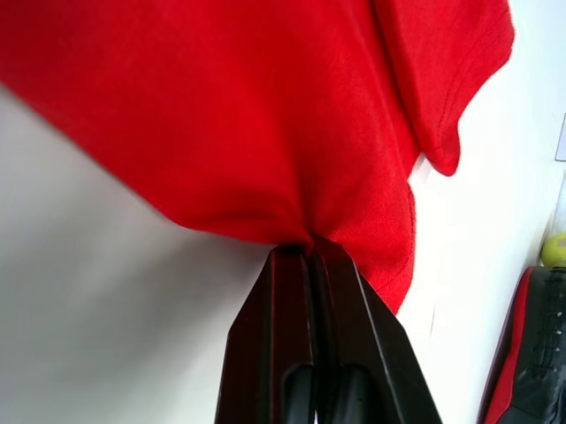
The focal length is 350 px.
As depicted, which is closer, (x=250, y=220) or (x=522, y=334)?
(x=250, y=220)

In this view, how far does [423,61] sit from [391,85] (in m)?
0.012

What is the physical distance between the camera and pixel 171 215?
2.85 inches

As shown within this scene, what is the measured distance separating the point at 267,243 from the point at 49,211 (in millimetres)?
45

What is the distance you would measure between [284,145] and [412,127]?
69mm

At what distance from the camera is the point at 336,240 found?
3.72 inches

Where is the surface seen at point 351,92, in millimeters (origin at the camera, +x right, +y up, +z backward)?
(16, 28, -82)

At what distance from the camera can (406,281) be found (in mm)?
131

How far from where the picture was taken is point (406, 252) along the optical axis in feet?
0.388

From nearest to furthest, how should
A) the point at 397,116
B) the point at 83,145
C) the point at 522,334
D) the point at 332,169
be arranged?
the point at 83,145 < the point at 332,169 < the point at 397,116 < the point at 522,334

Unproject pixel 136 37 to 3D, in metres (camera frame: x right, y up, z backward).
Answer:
(-0.029, 0.035, -0.069)

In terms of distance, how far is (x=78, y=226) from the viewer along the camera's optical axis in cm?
6.5

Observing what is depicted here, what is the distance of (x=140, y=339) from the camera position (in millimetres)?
76

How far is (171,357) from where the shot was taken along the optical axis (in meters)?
0.080

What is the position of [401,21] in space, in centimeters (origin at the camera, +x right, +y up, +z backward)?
(3.1, 5.1, -9.1)

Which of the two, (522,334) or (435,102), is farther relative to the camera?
(522,334)

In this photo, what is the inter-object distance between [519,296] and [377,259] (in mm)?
342

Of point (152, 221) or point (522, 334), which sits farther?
point (522, 334)

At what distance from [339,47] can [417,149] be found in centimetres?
7.3

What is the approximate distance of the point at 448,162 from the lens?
14.9 centimetres

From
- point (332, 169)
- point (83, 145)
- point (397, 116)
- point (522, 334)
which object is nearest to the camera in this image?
point (83, 145)

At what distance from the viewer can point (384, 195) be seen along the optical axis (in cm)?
9.9

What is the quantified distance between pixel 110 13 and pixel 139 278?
0.054 metres
